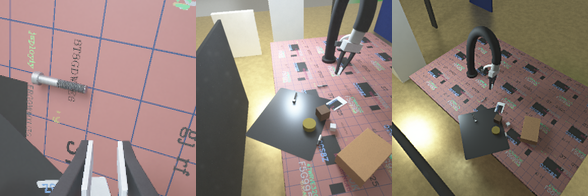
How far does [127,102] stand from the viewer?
19.0 centimetres

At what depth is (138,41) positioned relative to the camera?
6.80 inches

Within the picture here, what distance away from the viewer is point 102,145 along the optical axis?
211 mm

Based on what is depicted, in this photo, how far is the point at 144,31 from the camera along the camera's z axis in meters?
0.169

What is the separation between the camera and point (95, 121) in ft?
0.676

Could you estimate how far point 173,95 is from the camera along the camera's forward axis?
175 mm
